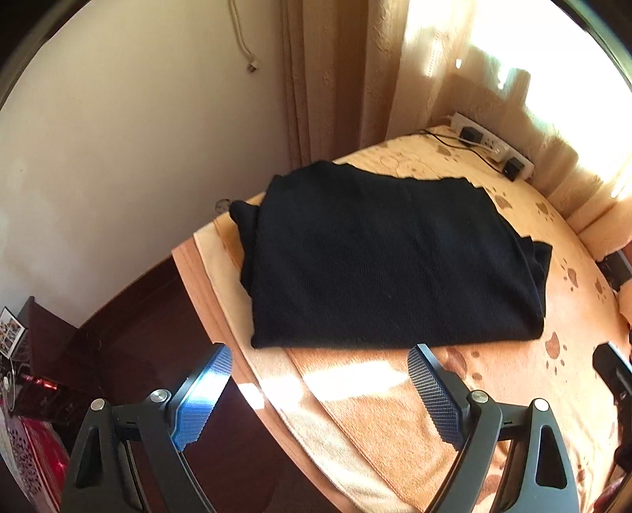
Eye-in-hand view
* **farther item, pixel x=485, y=218 vs the black garment near x=391, y=257:** pixel x=485, y=218
* **camera-to-pixel x=410, y=252 distance (cm):** 23.8
* **pixel x=350, y=81 depth estimate (cm):** 52.3
* **camera depth of pixel x=311, y=276 (cm):** 22.2
